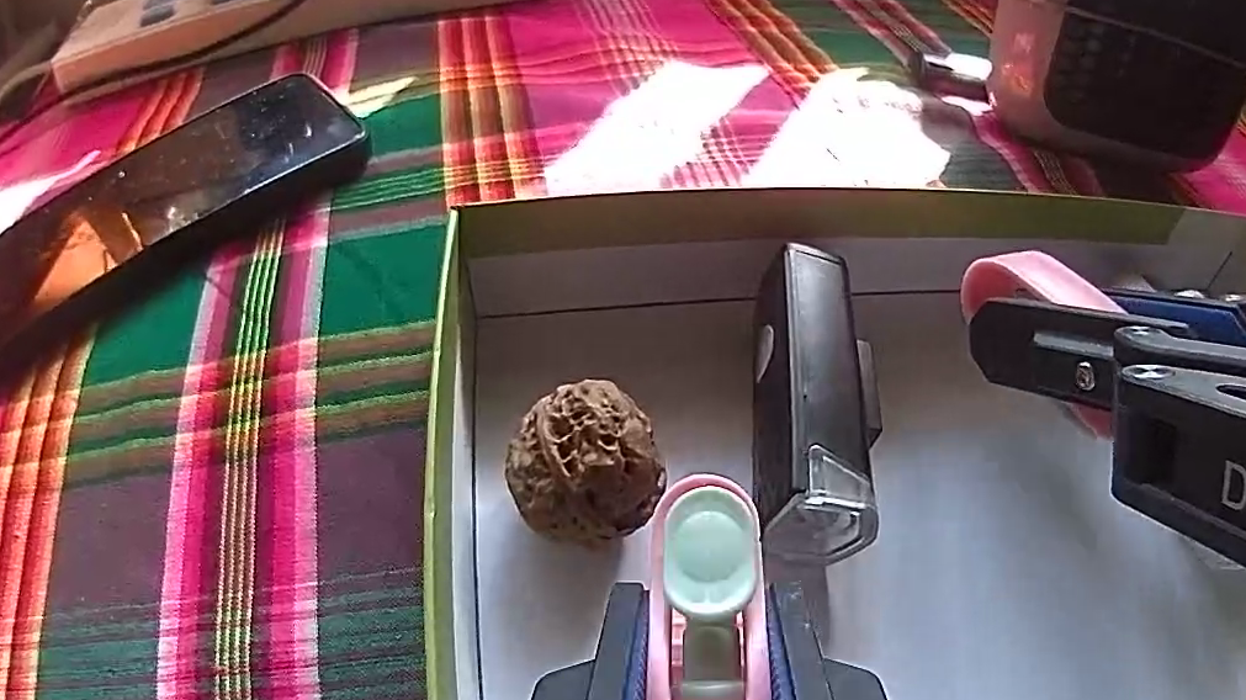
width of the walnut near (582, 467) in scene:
27mm
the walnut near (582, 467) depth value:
126mm
